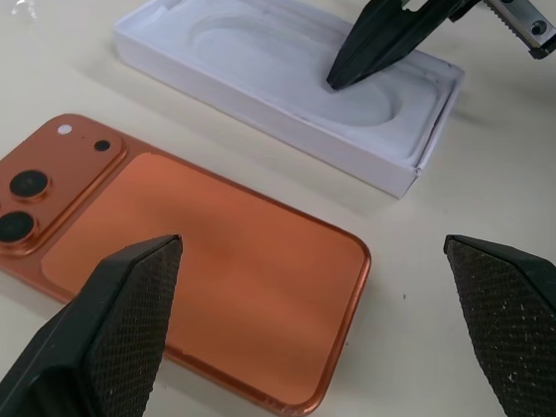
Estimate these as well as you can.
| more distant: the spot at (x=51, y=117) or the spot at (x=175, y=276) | the spot at (x=51, y=117) |
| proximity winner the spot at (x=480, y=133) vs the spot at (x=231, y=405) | the spot at (x=231, y=405) |
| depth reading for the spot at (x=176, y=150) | 0.193 m |
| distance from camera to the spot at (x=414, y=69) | 0.231 m |
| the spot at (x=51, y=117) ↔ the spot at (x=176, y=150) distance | 0.068 m |
